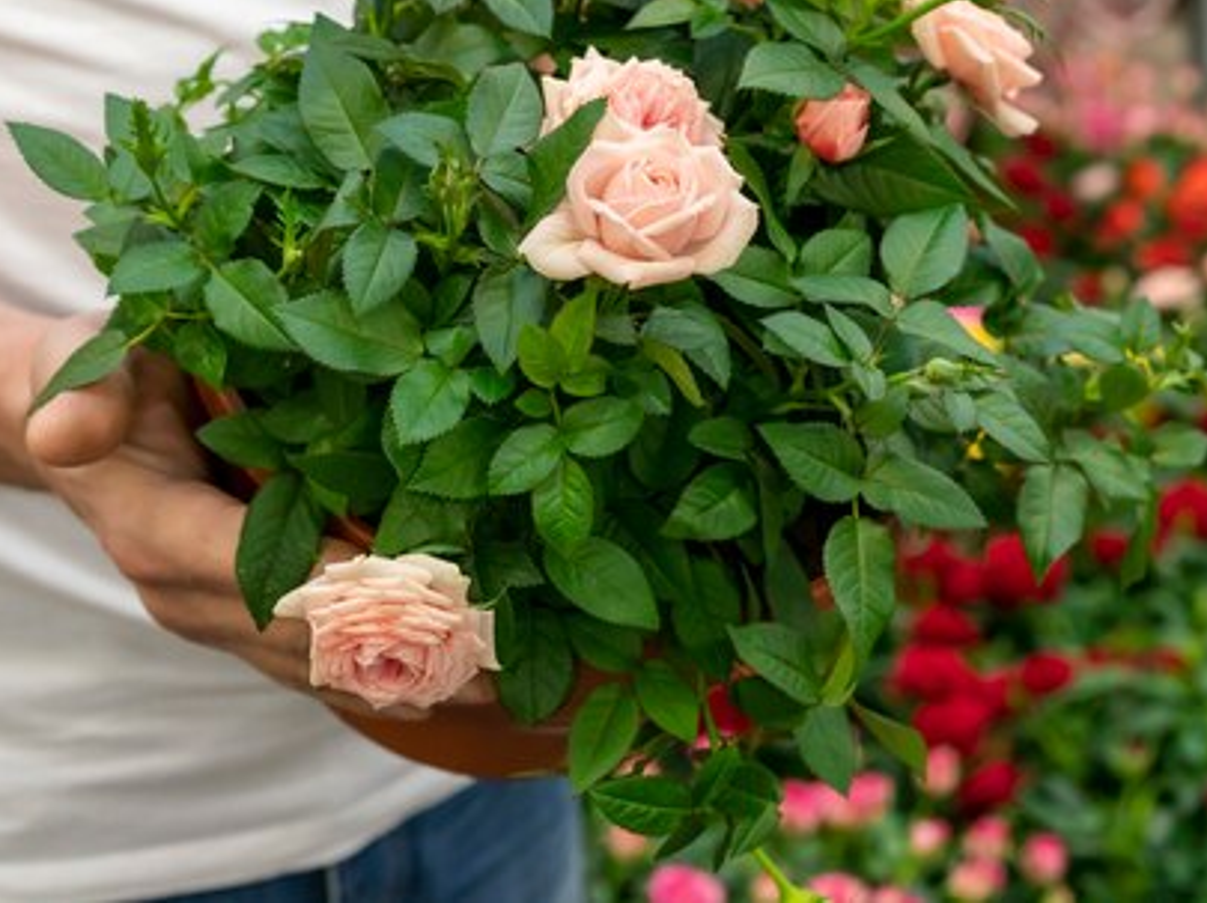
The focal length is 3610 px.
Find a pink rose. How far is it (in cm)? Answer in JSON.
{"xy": [645, 210], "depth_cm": 114.5}
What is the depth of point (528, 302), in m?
1.179
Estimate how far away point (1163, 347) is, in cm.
134.9
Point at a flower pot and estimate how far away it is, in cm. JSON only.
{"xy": [442, 725], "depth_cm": 127.5}
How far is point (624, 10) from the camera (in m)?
1.325
